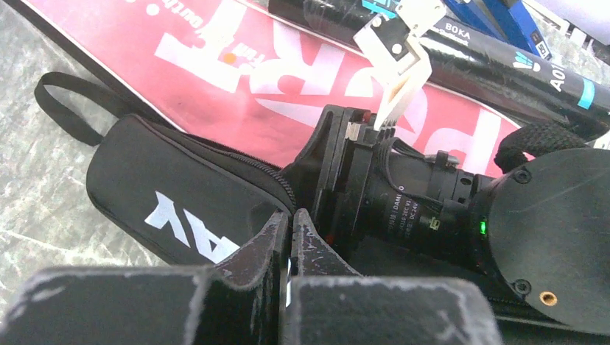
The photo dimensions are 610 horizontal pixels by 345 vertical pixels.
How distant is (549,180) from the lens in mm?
102

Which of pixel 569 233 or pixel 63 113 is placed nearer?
pixel 569 233

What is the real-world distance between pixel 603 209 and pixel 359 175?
0.099 metres

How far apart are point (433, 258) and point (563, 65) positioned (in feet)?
1.334

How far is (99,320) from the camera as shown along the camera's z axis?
31mm

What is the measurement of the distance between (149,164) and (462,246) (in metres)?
0.207

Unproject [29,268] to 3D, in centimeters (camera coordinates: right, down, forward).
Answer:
(-25.5, 8.9, 29.1)

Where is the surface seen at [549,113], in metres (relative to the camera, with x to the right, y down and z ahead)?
(0.266, -0.064, 0.342)

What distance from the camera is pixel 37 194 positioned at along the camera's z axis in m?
0.300

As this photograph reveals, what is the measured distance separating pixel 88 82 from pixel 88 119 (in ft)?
0.125

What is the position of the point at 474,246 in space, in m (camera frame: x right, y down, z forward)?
(0.074, 0.032, 0.137)

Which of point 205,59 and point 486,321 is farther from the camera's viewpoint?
point 205,59

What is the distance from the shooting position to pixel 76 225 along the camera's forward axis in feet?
0.989

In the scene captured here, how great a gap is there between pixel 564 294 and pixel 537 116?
324 millimetres

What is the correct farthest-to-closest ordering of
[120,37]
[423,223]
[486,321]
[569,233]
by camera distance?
[120,37] → [423,223] → [569,233] → [486,321]

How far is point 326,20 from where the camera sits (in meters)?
0.325

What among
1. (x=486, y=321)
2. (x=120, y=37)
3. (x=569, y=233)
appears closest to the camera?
(x=486, y=321)

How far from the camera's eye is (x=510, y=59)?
0.326m

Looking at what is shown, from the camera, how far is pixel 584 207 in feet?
0.319

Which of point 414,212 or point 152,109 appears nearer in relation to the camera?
point 414,212

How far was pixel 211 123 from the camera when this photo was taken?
312 mm

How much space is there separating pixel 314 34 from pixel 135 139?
21.5 cm

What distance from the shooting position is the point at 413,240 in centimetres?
17.5
